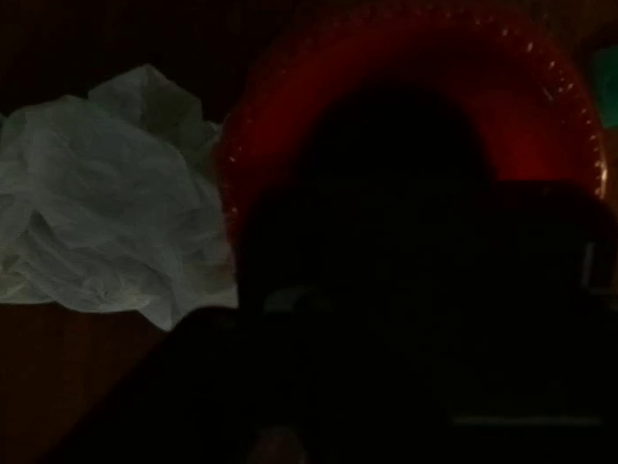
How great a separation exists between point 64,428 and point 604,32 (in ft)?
1.024

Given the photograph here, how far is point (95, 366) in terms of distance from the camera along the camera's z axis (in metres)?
0.320

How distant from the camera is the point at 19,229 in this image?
11.23 inches

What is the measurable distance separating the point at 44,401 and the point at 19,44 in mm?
172

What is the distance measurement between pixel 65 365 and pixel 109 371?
21mm

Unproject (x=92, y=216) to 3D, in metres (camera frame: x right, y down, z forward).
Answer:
(-0.093, -0.007, 0.281)

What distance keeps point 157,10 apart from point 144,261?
0.354 ft

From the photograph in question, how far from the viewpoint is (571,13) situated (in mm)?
268

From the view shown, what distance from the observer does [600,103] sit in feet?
0.894

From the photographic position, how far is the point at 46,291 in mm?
296

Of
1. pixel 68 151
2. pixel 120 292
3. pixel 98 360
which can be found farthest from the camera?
pixel 98 360

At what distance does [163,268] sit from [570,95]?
0.180 metres

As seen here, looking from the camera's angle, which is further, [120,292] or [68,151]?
[120,292]

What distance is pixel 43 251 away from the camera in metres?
0.289

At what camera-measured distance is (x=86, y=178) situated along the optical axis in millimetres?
276

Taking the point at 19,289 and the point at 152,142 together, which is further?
the point at 19,289

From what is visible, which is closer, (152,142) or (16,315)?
(152,142)

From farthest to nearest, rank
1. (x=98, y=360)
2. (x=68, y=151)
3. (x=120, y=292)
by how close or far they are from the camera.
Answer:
(x=98, y=360)
(x=120, y=292)
(x=68, y=151)

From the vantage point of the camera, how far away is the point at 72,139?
0.271 meters

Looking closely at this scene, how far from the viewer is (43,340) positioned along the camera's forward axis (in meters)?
0.315

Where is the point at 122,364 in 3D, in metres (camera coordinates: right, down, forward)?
(-0.091, 0.064, 0.320)

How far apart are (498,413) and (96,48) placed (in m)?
0.238

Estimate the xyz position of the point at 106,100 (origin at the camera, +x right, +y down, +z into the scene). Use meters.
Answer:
(-0.085, -0.056, 0.272)
